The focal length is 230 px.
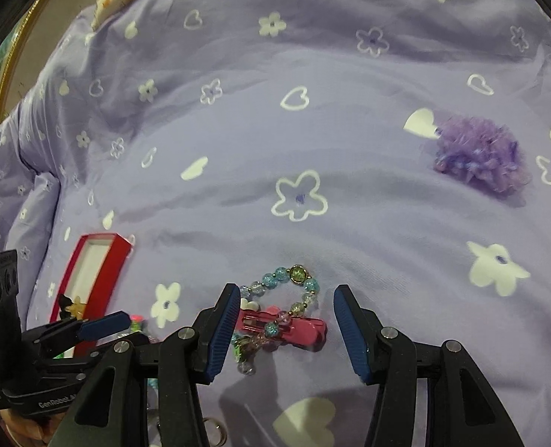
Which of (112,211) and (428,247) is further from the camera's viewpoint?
(112,211)

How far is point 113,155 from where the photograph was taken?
0.39 metres

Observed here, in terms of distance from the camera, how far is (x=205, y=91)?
312mm

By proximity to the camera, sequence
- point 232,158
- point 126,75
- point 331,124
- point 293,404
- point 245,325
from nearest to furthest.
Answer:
point 293,404, point 245,325, point 331,124, point 232,158, point 126,75

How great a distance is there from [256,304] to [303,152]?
132 mm

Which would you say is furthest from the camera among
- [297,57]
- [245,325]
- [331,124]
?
[297,57]

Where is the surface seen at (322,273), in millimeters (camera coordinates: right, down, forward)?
(28, 30, 135)

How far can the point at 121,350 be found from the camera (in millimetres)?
62

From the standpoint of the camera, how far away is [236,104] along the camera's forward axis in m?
0.28

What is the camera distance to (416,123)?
174mm

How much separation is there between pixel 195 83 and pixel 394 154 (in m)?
0.33

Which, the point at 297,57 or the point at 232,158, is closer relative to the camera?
the point at 232,158

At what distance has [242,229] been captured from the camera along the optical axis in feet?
0.59

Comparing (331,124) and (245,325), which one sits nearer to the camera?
(245,325)

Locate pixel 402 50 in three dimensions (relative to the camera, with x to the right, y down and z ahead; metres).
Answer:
(0.157, -0.222, 0.196)

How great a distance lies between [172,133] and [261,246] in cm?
26.9

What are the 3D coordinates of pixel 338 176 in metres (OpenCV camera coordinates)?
(0.047, -0.036, 0.165)

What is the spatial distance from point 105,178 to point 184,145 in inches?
9.94

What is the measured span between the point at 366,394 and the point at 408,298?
0.06m

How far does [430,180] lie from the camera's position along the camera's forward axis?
0.13 meters

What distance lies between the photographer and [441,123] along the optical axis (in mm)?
161

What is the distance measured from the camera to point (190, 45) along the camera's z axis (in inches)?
11.17

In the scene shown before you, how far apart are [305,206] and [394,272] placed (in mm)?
79
